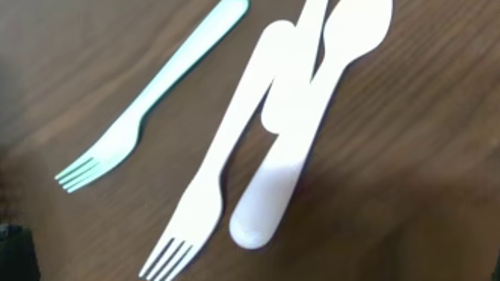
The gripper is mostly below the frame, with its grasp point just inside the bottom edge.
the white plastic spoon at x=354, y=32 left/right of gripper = right
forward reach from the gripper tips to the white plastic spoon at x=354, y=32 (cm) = 19
